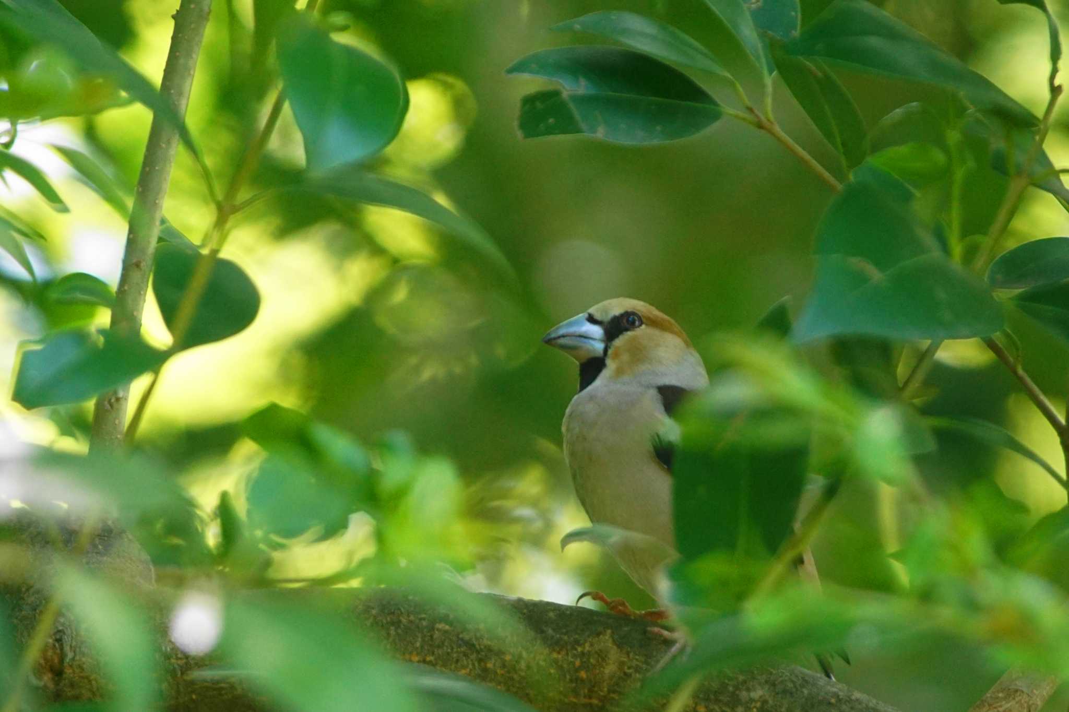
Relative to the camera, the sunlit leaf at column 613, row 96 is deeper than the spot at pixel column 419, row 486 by 5.5 inches.
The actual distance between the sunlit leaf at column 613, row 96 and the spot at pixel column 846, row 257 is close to 4.9 inches.
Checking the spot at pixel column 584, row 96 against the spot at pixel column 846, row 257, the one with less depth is the spot at pixel column 846, row 257.
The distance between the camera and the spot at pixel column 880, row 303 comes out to 16.2 inches.
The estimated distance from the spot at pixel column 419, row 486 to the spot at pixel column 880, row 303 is 4.5 inches.
